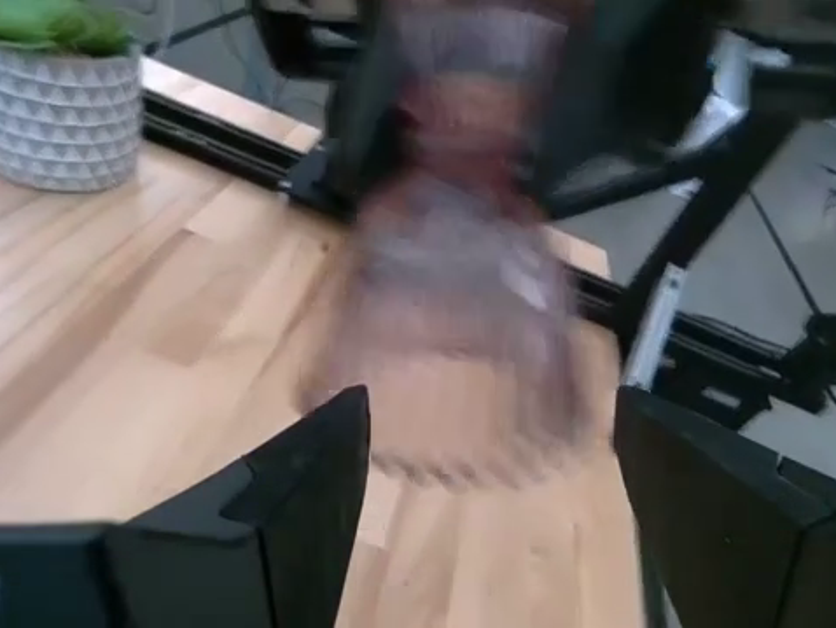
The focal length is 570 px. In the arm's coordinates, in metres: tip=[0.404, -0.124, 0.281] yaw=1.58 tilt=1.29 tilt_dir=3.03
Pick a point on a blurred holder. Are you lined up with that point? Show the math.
Blurred holder: pixel (467, 331)
Where the gripper would land if lowered vertically: (497, 417)
Error right in the image ≈ -0.009 m
Error up in the image ≈ 0.013 m
Image right, in the arm's axes = (cos(yaw), sin(yaw)) = (cos(1.58), sin(1.58)) = (-0.009, 1.000)
Image up, in the arm's axes = (-sin(yaw), cos(yaw)) = (-1.000, -0.009)
Move = error right × image right + error up × image up = -0.009 × (-0.009, 1.000) + 0.013 × (-1.000, -0.009) = (-0.013, -0.009) m
New position = tip + move = (0.404, -0.124) + (-0.013, -0.009) = (0.391, -0.133) m
Distance to move = √((-0.013)² + (-0.009)²) = 0.016 m
Lined up (within 0.02 m)? 0.016 < 0.02, so yes
